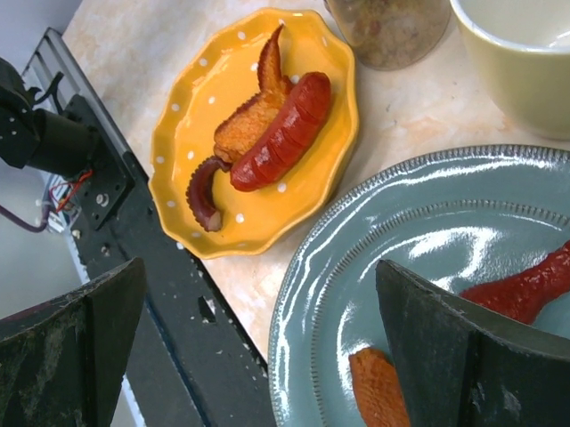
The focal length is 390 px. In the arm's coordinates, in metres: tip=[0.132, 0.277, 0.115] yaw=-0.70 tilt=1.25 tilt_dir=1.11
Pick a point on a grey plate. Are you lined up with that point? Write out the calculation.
Grey plate: at (470, 209)
Where the gripper would land if lowered vertically: (355, 292)
Offset right in the image ≈ 0.067 m
Offset up in the image ≈ 0.037 m
Image right, in the arm's axes = (cos(yaw), sin(yaw)) = (cos(-0.70), sin(-0.70)) = (0.765, -0.644)
Image up, in the arm's axes = (-sin(yaw), cos(yaw)) = (0.644, 0.765)
Move = offset right × image right + offset up × image up = 0.067 × (0.765, -0.644) + 0.037 × (0.644, 0.765) = (0.075, -0.015) m
New position = tip + move = (0.132, 0.277) + (0.075, -0.015) = (0.207, 0.262) m
Distance to move = √(0.075² + (-0.015)²) = 0.076 m
Lined up (within 0.02 m)? 0.076 ≥ 0.02, so no
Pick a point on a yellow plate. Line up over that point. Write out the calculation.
Yellow plate: at (215, 84)
Where the gripper would land if lowered vertically: (355, 292)
Offset right in the image ≈ -0.112 m
Offset up in the image ≈ 0.184 m
Image right, in the arm's axes = (cos(yaw), sin(yaw)) = (cos(-0.70), sin(-0.70)) = (0.765, -0.644)
Image up, in the arm's axes = (-sin(yaw), cos(yaw)) = (0.644, 0.765)
Move = offset right × image right + offset up × image up = -0.112 × (0.765, -0.644) + 0.184 × (0.644, 0.765) = (0.033, 0.213) m
New position = tip + move = (0.132, 0.277) + (0.033, 0.213) = (0.165, 0.490) m
Distance to move = √(0.033² + 0.213²) = 0.216 m
Lined up already (within 0.02 m)? 0.216 ≥ 0.02, so no
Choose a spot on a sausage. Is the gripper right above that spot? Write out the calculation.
Sausage: at (273, 155)
Where the gripper would land if lowered vertically: (355, 292)
Offset right in the image ≈ -0.039 m
Offset up in the image ≈ 0.089 m
Image right, in the arm's axes = (cos(yaw), sin(yaw)) = (cos(-0.70), sin(-0.70)) = (0.765, -0.644)
Image up, in the arm's axes = (-sin(yaw), cos(yaw)) = (0.644, 0.765)
Move = offset right × image right + offset up × image up = -0.039 × (0.765, -0.644) + 0.089 × (0.644, 0.765) = (0.027, 0.093) m
New position = tip + move = (0.132, 0.277) + (0.027, 0.093) = (0.159, 0.370) m
Distance to move = √(0.027² + 0.093²) = 0.097 m
Lined up (within 0.02 m)? 0.097 ≥ 0.02, so no
